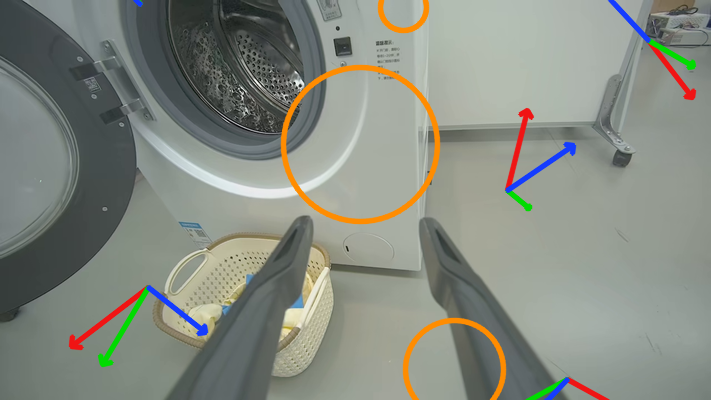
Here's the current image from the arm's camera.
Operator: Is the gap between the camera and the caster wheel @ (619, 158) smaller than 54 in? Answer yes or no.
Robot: Yes.
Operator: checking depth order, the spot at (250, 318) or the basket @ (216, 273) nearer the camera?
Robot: The spot at (250, 318).
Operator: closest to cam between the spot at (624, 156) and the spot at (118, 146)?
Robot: The spot at (118, 146).
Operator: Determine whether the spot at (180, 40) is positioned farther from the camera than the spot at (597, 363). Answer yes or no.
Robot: Yes.
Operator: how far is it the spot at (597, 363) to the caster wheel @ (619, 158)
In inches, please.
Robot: About 25.5 in.
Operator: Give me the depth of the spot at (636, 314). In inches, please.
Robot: About 17.8 in.
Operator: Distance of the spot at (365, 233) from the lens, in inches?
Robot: About 20.4 in.
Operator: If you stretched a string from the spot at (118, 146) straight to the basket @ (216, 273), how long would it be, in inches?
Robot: About 11.2 in.
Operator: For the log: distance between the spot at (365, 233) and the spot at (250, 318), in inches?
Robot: About 18.1 in.
